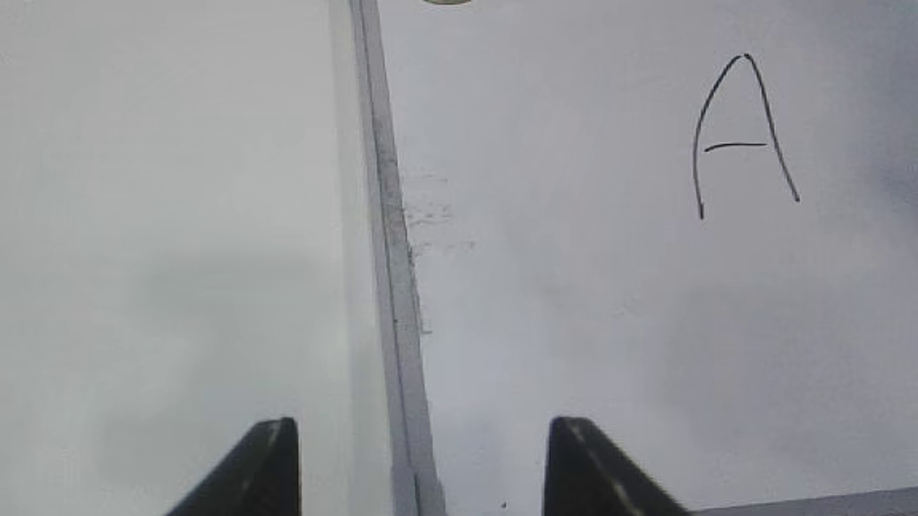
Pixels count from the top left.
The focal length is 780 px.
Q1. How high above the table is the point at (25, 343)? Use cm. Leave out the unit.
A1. 0.0

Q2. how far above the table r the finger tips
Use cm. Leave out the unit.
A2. 19.7

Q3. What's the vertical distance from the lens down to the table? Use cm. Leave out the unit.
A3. 31.1

